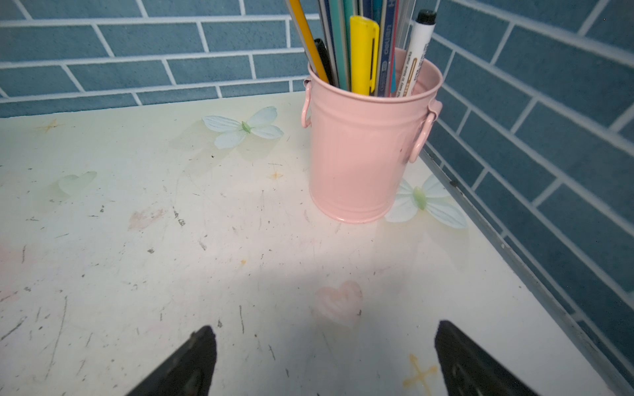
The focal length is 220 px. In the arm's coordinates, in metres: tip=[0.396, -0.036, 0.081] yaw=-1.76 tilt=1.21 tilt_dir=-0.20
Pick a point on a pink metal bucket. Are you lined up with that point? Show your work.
Pink metal bucket: pixel (363, 147)
Where the gripper would land if lowered vertically: (318, 365)
Gap right in the picture: about 0.028 m
Gap up in the picture: about 0.108 m
Picture right, in the arm's axes = (cos(yaw), sin(yaw)) = (cos(-1.76), sin(-1.76)) = (-0.188, -0.982)
Picture up, in the arm's axes = (-sin(yaw), cos(yaw)) = (0.982, -0.188)
Move = gap right * picture right + gap up * picture up = 0.028 * (-0.188, -0.982) + 0.108 * (0.982, -0.188) = (0.101, -0.048) m
New position = tip + move = (0.396, -0.036) + (0.101, -0.048) = (0.497, -0.084) m
Distance to move = sqrt(0.101^2 + (-0.048)^2) = 0.112 m
Lined up (within 0.02 m)? 0.112 >= 0.02, so no
